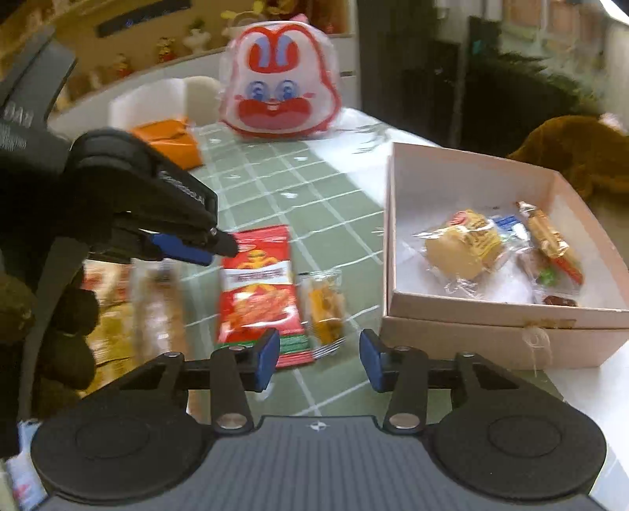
Q: What is the distance between the camera and the point at (149, 373)? Reply in plain English.
A: The point at (149, 373) sits about 2.9 inches away.
Q: Determine whether the point at (452, 238) is located at a distance greater than 4 inches from the camera.
A: yes
Q: quick q: the point at (162, 311) farther from cam than the point at (156, 217)?
A: yes
Q: Is the point at (302, 250) at less than 6.4 inches from the camera?
A: no
Q: The point at (178, 38) is how far from the camera? Reply in plain English.
A: Estimated at 36.9 inches.
